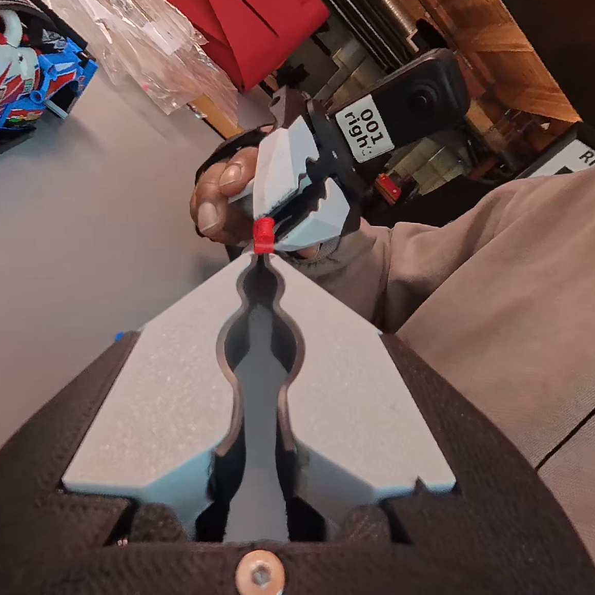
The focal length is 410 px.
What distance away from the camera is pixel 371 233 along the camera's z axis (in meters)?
0.455

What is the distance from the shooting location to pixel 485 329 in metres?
0.330

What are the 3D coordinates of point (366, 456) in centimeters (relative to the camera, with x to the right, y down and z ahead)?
(1.1, 2.7, 7.0)

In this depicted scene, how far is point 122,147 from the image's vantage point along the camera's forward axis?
0.355 m

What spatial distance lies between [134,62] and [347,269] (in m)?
0.337

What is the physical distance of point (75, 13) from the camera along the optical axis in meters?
0.422

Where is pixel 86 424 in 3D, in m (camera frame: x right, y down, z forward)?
(-0.038, 0.023, 0.071)

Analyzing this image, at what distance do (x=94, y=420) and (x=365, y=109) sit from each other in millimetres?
273

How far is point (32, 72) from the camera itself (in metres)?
0.231

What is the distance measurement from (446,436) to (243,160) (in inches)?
7.00

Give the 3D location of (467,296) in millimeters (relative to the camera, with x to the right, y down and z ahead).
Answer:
(142, -1, 362)

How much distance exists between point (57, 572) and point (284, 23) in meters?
1.083

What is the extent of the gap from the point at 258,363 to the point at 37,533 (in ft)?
0.759

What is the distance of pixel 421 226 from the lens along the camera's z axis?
0.502 metres

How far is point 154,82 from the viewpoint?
1.515 ft

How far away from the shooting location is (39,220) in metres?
0.213

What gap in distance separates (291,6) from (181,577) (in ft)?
3.571

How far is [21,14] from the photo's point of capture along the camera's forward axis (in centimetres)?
22.0
